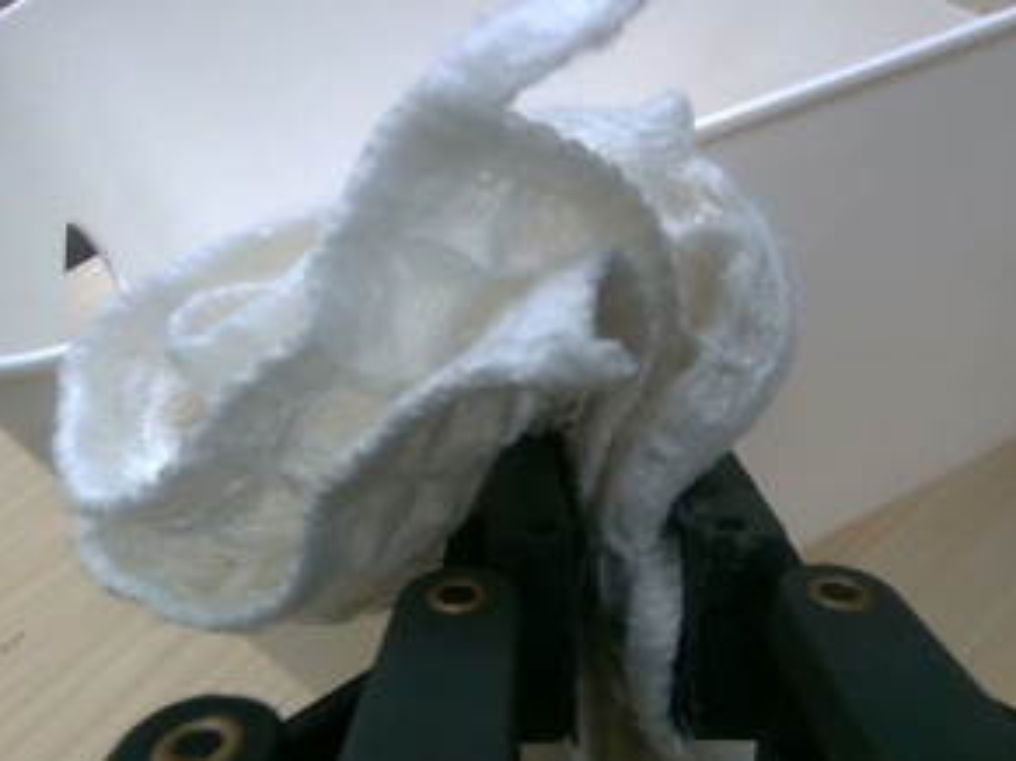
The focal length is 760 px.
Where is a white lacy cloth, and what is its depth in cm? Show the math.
Pixel: (532, 284)
Edge pixels: (63, 387), (743, 426)
Apparent size = √((743 − 63)² + (426 − 387)²) = 681 px
Actual size ≈ 7.3 cm
Depth = focal length × actual size ÷ apparent size = 760 × 7.3 ÷ 681 = 8.1 cm
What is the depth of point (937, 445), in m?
0.211
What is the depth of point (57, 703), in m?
0.234
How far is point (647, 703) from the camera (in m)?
0.084
